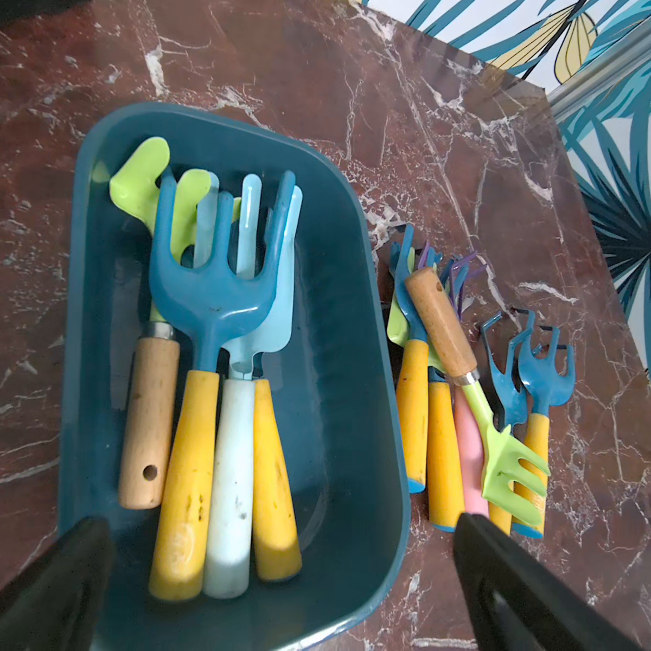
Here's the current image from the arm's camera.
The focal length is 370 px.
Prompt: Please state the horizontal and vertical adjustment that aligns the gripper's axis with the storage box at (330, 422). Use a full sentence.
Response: In the end effector's frame, pointing the fingers straight at the storage box at (330, 422) calls for a shift of 3.4 cm right and 8.2 cm down.

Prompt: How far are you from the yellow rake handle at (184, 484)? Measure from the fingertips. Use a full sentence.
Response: The yellow rake handle at (184, 484) is located 9.9 cm from the end effector's fingertips.

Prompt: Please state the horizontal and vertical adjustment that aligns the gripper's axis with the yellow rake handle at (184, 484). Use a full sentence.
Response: The sideways and vertical offset from the gripper's axis to the yellow rake handle at (184, 484) is 4.8 cm left and 5.8 cm down.

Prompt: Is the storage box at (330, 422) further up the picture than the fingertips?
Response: Yes.

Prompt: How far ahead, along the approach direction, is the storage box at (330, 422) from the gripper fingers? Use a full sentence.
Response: Along the gripper's pointing direction, the storage box at (330, 422) lies ahead of the fingertips by 13.4 cm.

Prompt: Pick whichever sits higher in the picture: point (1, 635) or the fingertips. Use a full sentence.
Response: In the picture, the fingertips appear higher than point (1, 635).

